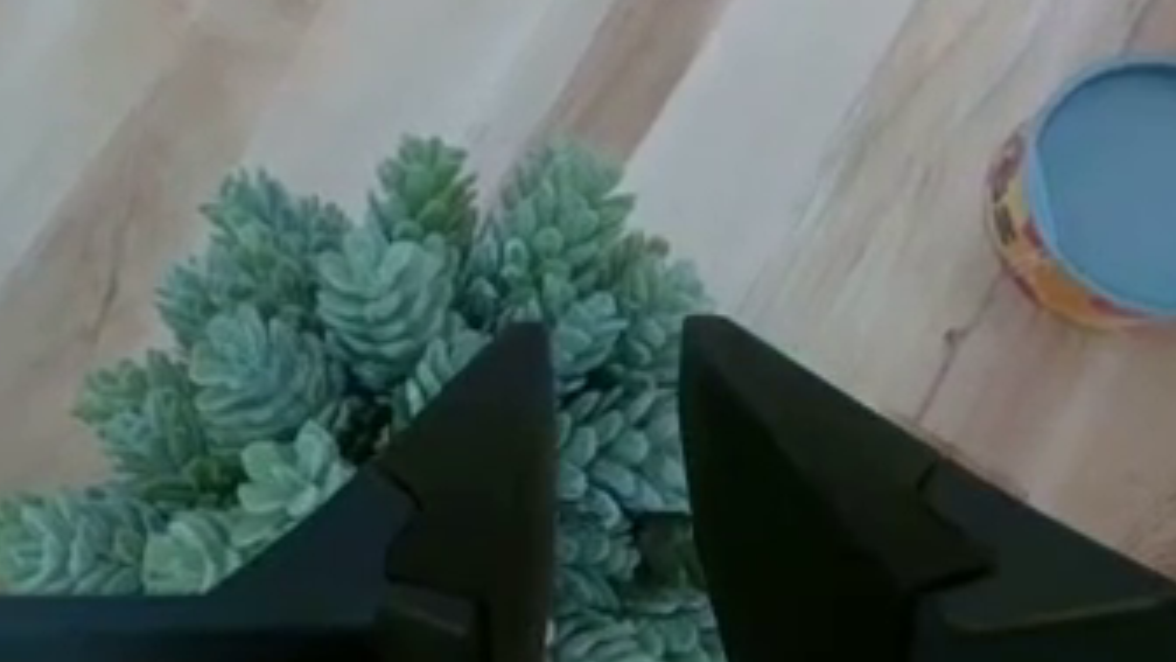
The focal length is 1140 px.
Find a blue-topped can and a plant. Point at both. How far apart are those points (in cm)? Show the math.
Blue-topped can: pixel (1146, 180), depth ≈ 27.7 cm
Plant: pixel (330, 306), depth ≈ 17.8 cm
Offset across the image ≈ 18.6 cm
Depth offset = 27.7 - 17.8 = 9.9 cm
Distance = √(offset across the image² + depth offset²) = √(18.6² + 9.9²) = 21.1 cm
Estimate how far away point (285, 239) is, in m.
0.201
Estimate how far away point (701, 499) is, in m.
0.096
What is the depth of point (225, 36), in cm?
33.7
